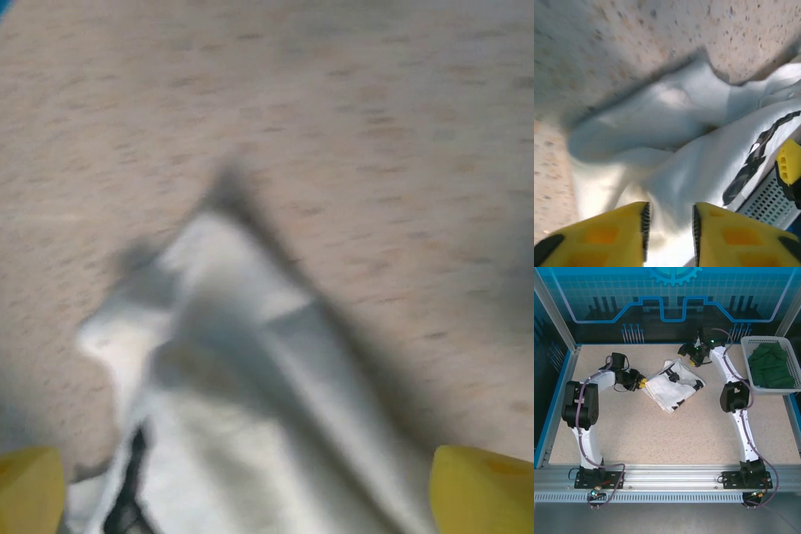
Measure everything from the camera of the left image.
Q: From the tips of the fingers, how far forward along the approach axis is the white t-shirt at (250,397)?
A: 0.050 m
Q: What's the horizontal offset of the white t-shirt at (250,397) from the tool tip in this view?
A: Right by 0.002 m
